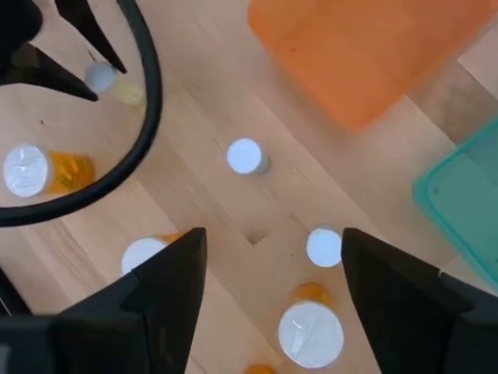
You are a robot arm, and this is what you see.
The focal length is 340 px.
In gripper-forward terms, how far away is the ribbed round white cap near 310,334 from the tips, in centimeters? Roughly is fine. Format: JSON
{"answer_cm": 9}

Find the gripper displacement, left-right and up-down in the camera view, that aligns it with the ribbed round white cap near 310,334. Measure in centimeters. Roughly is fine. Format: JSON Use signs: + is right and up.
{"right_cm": 3, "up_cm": -12}

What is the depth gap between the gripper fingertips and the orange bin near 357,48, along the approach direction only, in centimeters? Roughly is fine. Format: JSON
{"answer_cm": 23}

